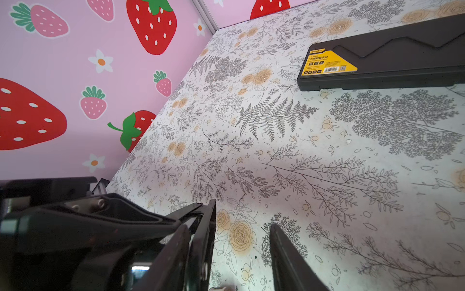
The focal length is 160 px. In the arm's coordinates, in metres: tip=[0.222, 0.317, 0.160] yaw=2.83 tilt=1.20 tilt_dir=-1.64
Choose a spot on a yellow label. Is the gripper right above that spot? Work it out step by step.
Yellow label: pixel (325, 63)
Going straight down, the gripper lands at: (292, 255)
Offset right in the image ≈ 0.122 m
Offset up in the image ≈ 0.244 m
Image right, in the arm's axes = (cos(yaw), sin(yaw)) = (cos(2.83), sin(2.83)) = (-0.952, 0.307)
Image up, in the arm's axes = (-sin(yaw), cos(yaw)) = (-0.307, -0.952)
Move = offset right · image right + offset up · image up = 0.122 · (-0.952, 0.307) + 0.244 · (-0.307, -0.952) = (-0.191, -0.195) m
Goal = tip + move = (0.222, 0.317) + (-0.191, -0.195) = (0.031, 0.122) m
Distance to move = √((-0.191)² + (-0.195)²) = 0.273 m
Lined up (within 0.02 m)? 0.273 ≥ 0.02, so no
